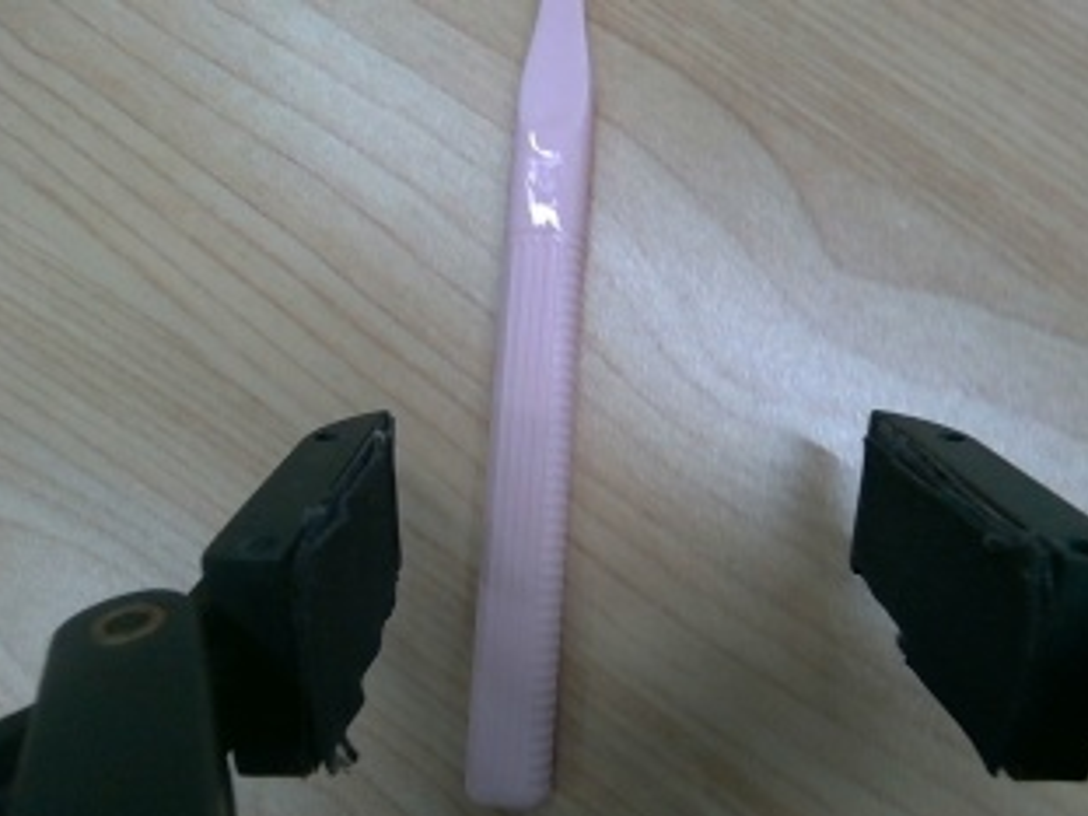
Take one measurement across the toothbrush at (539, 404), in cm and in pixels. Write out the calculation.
Physical span ~ 1.2 cm
Edge pixels: (493, 401), (570, 406)
Span in the image = sqrt((570 - 493)**2 + (406 - 401)**2) = 77 px
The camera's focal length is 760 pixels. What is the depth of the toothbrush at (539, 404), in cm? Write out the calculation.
Depth = focal length * physical span / span in the image = 760 * 1.2 / 77 = 11.8 cm
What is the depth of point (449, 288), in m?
0.13
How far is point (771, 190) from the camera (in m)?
0.12
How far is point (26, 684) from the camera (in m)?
0.13
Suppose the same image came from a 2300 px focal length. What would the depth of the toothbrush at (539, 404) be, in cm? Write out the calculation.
Depth = focal length * physical span / span in the image = 2300 * 1.2 / 77 = 35.8 cm
